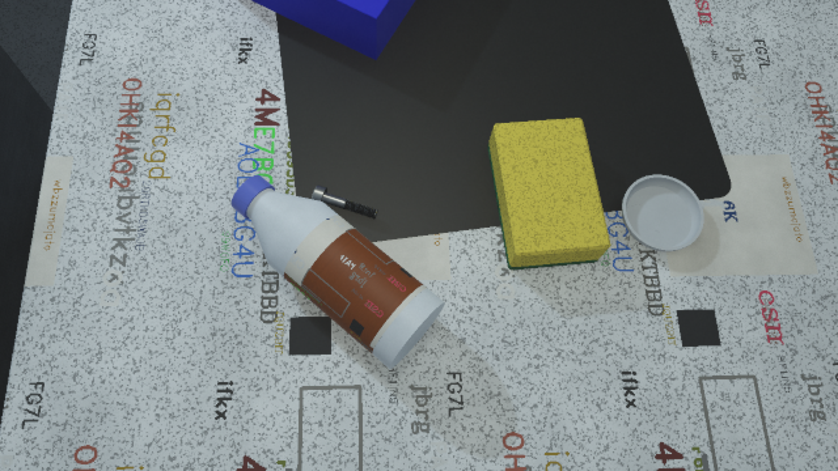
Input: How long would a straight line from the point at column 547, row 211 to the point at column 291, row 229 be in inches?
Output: 7.2 inches
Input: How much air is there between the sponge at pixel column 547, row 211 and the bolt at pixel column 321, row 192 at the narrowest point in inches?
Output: 3.6 inches
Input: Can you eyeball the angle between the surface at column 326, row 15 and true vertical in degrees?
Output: 0 degrees
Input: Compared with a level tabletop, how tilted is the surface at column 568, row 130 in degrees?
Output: 0 degrees
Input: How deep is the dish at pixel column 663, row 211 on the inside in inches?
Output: 0.4 inches
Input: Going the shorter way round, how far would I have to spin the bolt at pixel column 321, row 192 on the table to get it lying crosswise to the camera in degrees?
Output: 18 degrees
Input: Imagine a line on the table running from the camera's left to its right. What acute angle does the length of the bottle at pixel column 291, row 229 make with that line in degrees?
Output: 40 degrees
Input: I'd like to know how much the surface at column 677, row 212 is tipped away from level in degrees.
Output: 0 degrees
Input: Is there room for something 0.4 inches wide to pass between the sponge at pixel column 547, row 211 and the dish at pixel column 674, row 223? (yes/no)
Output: yes
